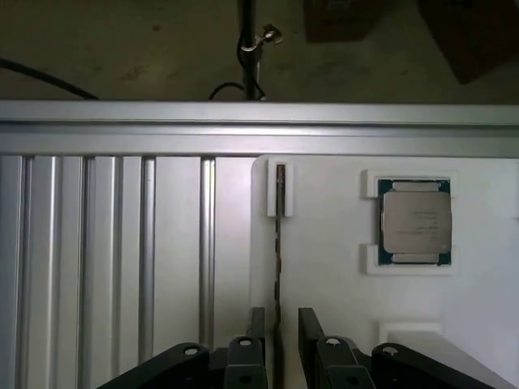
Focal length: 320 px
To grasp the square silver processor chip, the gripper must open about 4.3 centimeters.
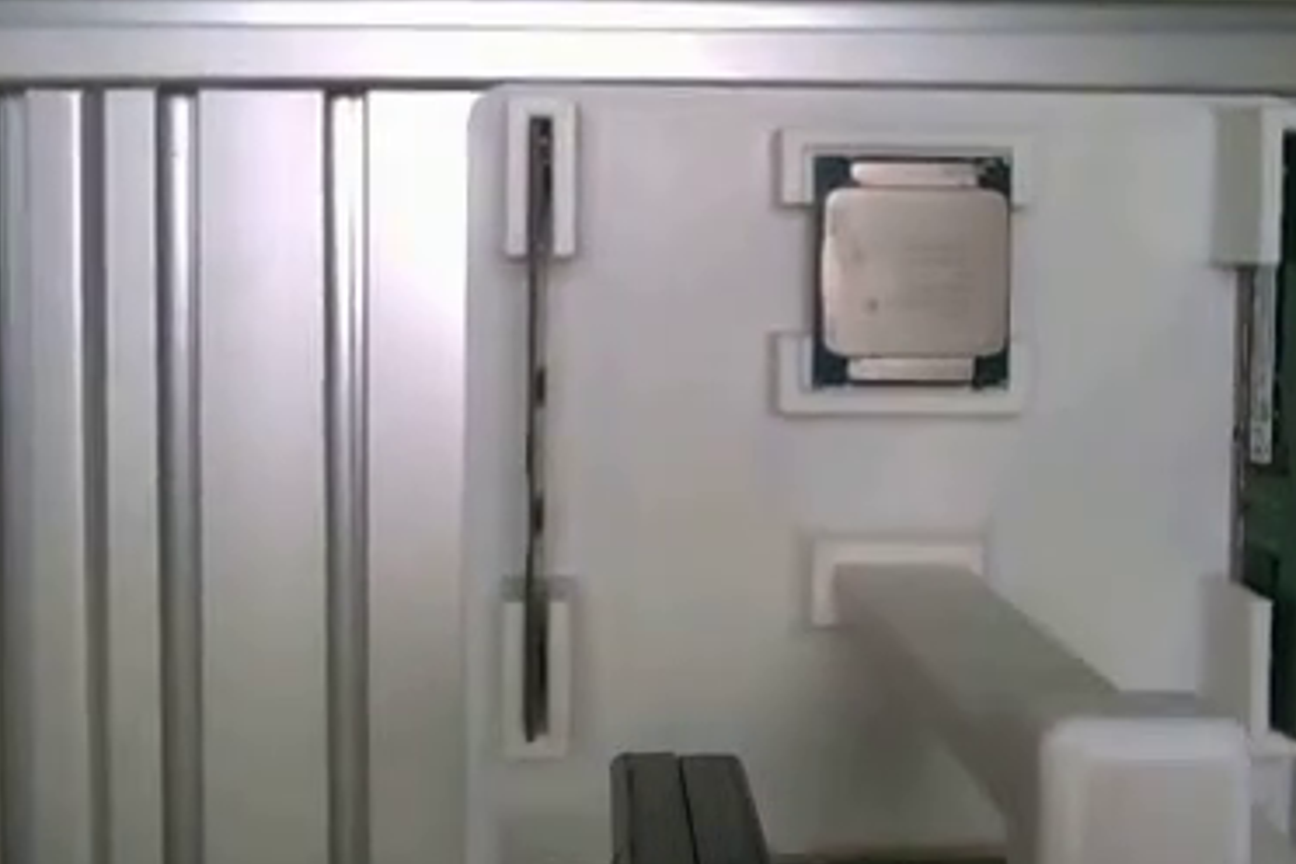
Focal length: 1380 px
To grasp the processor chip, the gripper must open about 4.3 centimeters.
